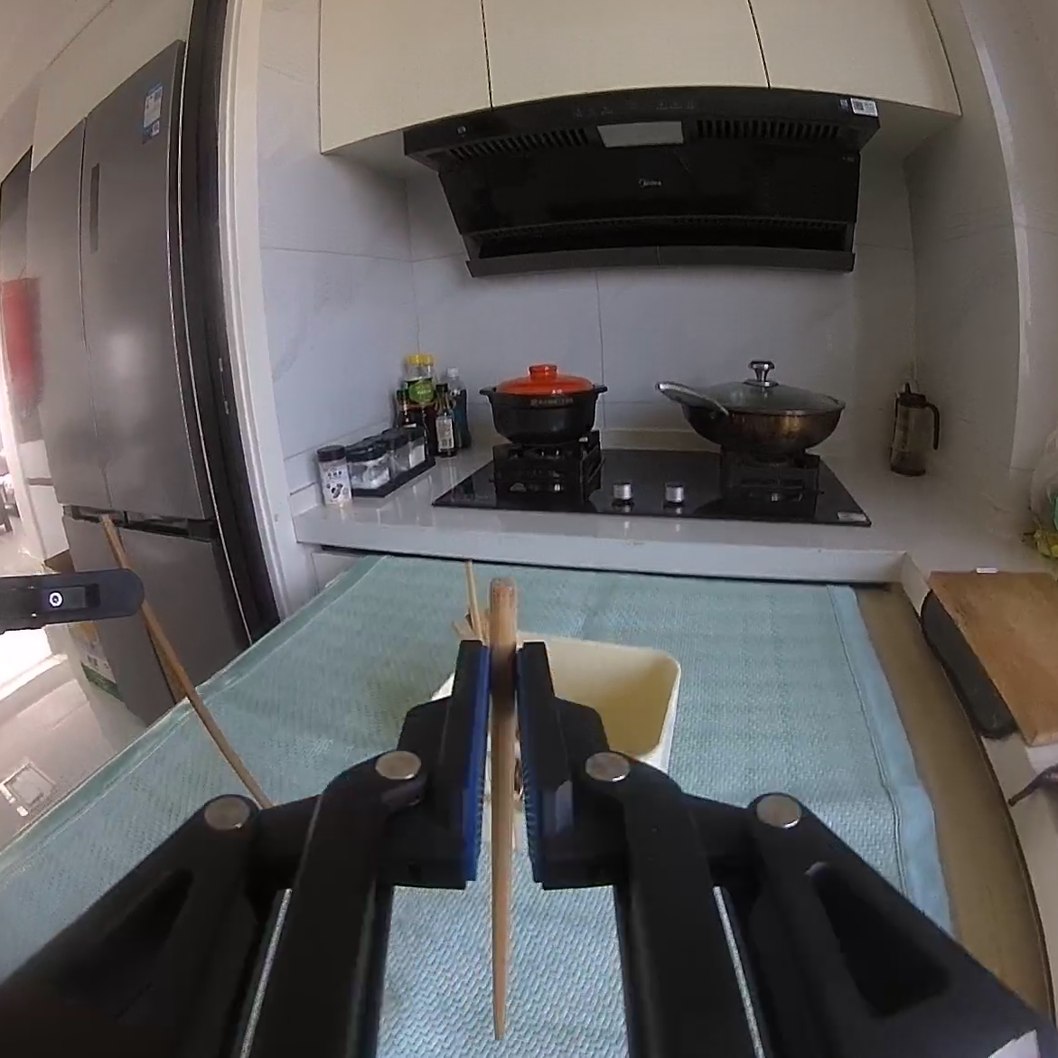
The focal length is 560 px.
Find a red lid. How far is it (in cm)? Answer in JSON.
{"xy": [545, 379], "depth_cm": 103.3}
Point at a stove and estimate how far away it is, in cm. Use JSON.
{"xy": [580, 476], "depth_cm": 102.3}
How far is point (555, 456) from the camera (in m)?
1.055
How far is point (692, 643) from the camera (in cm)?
61.4
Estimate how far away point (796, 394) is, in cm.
87.0
